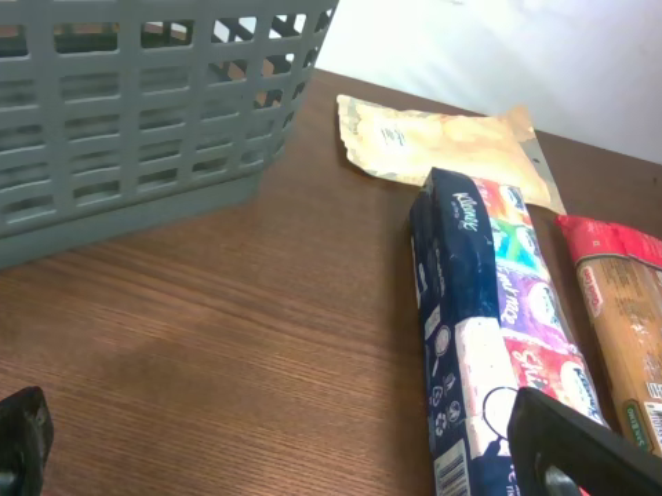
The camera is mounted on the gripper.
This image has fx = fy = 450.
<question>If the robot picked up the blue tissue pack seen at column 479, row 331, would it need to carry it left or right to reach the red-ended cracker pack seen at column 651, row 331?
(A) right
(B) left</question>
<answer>A</answer>
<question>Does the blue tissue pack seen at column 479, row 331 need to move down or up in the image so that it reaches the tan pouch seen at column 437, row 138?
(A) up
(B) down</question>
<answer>A</answer>
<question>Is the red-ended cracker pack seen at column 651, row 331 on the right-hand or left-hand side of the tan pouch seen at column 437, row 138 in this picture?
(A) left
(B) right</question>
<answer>B</answer>
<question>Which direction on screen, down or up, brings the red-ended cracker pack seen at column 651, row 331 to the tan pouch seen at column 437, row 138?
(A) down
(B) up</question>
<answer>B</answer>
